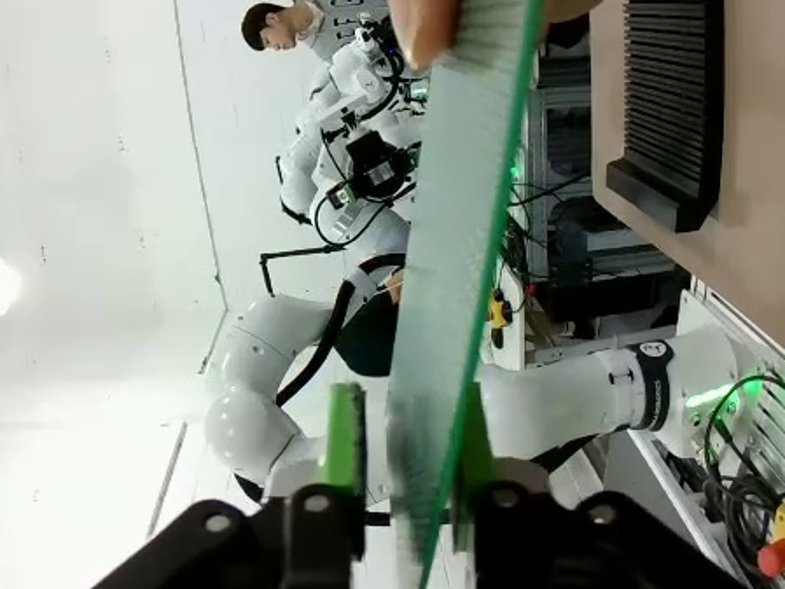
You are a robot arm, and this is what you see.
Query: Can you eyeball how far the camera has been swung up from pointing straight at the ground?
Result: 87 deg
